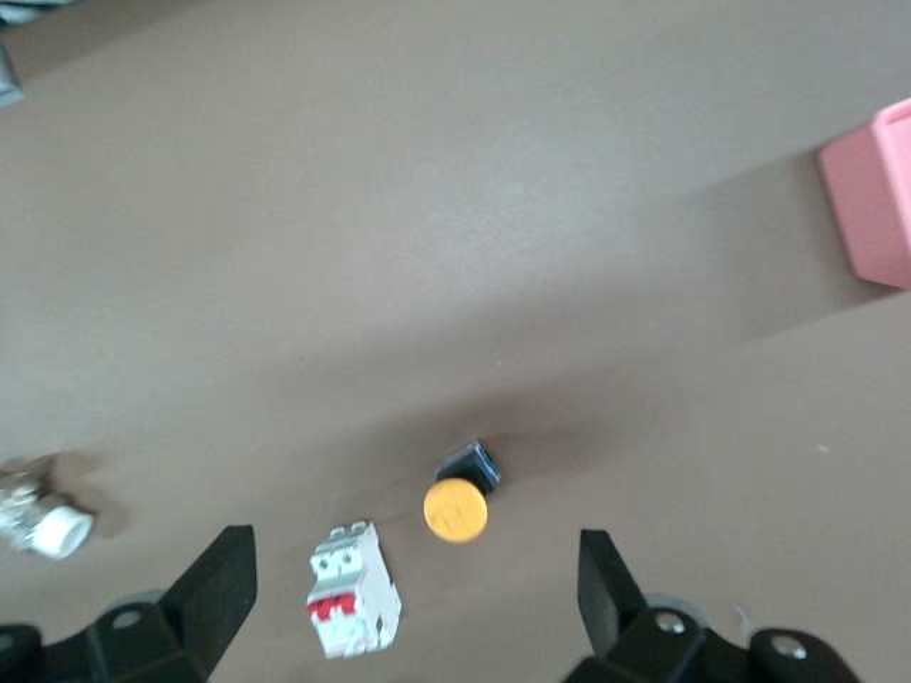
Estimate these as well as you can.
What's the left-right separation from the fingertips to the breaker at 352,611 (centimetres)? Round it. Tell me briefly.
Something like 6 cm left.
Report fingertip-to-yellow-capped button at 456,507 range. (in centimetres) Round it. Tell me briefly.
The yellow-capped button at 456,507 is 17 cm away.
How deep is the breaker at 352,611 relative to the fingertips, in the gripper's pointing direction (centimetres)? Round it. Tell me briefly.
Roughly 18 cm ahead of the tips.
